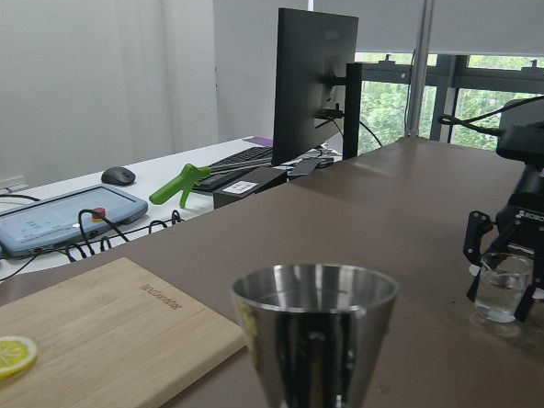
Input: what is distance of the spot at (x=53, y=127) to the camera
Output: The spot at (x=53, y=127) sits about 242.9cm away.
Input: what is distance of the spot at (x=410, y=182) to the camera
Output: The spot at (x=410, y=182) sits about 93.2cm away.
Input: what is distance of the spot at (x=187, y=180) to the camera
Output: The spot at (x=187, y=180) sits about 101.8cm away.
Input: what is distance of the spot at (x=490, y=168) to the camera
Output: The spot at (x=490, y=168) sits about 102.9cm away.
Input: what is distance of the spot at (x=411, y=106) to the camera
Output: The spot at (x=411, y=106) sits about 129.0cm away.
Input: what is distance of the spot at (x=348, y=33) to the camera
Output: The spot at (x=348, y=33) sits about 121.4cm away.
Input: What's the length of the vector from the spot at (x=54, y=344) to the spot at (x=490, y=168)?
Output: 98.6cm or so.
